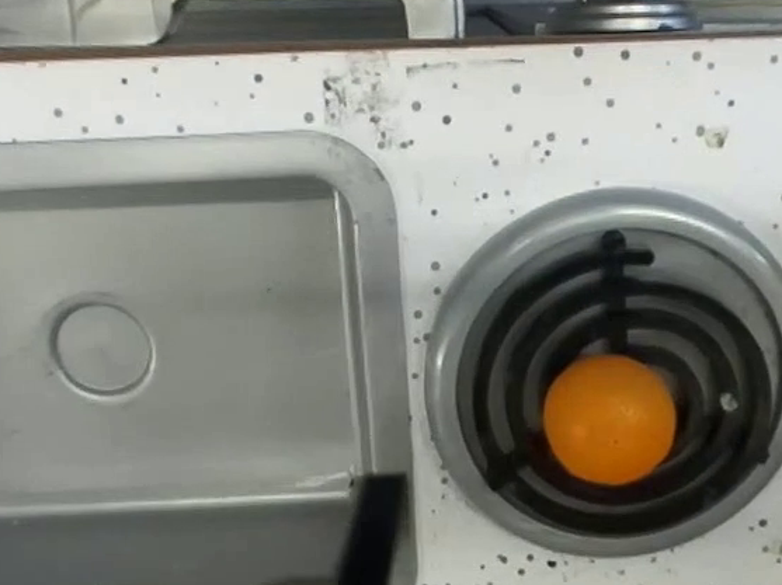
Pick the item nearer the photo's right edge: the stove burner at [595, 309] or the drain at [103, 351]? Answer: the stove burner
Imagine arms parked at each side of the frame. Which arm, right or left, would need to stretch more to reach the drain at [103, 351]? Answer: right
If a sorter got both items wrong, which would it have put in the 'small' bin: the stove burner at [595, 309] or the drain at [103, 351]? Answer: the stove burner
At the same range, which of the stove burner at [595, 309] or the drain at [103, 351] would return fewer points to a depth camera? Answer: the drain
